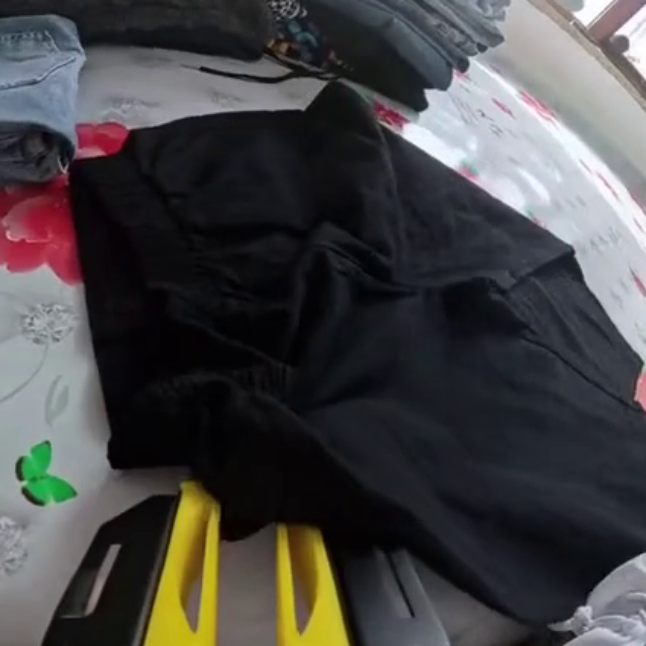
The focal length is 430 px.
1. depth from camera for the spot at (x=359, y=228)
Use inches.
15.8 in
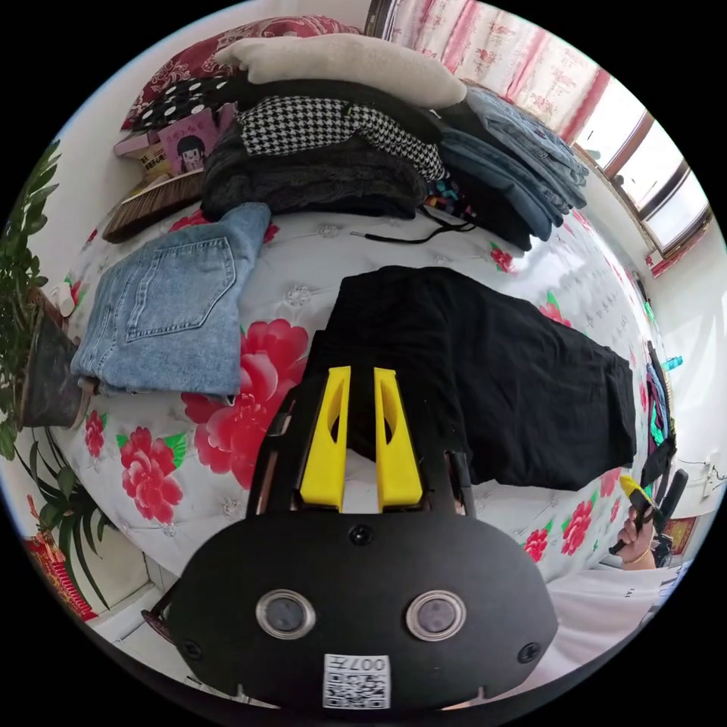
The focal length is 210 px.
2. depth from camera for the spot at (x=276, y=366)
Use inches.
9.8 in
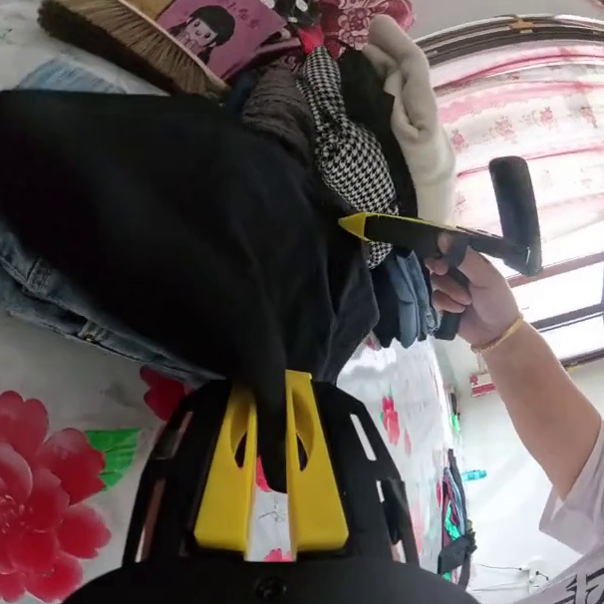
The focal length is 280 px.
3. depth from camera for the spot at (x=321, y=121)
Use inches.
15.6 in
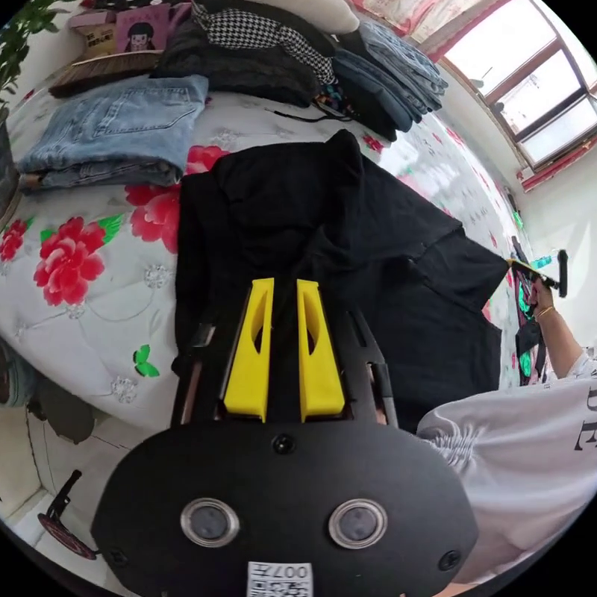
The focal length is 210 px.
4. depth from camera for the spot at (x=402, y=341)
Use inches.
14.5 in
